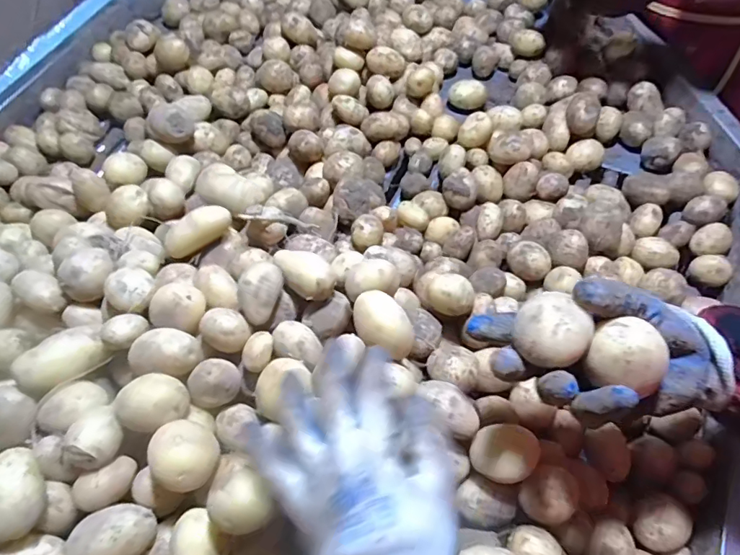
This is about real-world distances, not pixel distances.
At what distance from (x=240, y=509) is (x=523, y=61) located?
710mm

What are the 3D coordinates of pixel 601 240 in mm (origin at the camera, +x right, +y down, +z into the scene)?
(257, -41, 532)

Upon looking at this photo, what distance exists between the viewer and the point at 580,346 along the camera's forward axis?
302mm

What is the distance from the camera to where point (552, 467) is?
1.316 feet

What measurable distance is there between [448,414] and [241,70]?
61.4 cm

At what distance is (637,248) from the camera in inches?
22.22

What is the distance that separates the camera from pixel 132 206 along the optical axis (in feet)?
1.763

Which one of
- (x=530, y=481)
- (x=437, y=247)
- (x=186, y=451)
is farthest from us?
(x=437, y=247)

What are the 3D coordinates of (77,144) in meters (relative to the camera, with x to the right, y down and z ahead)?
(-0.407, -0.185, 0.667)

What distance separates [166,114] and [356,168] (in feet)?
0.789

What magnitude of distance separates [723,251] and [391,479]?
0.504 meters

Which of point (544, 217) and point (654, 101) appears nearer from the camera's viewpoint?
point (544, 217)

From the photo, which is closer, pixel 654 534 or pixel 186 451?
pixel 186 451

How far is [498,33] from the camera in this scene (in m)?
0.791

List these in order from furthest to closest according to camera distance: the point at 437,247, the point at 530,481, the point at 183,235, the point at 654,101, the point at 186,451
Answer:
the point at 654,101 → the point at 437,247 → the point at 183,235 → the point at 530,481 → the point at 186,451

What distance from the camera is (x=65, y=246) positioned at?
18.40 inches

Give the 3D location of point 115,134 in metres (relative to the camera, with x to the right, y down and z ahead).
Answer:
(-0.385, -0.216, 0.724)

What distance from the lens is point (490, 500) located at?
0.392 m

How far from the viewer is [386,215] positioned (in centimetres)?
54.9

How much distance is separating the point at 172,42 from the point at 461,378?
2.147 feet

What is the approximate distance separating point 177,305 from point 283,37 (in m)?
0.507

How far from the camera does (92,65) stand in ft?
2.467

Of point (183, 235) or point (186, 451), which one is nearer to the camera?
point (186, 451)
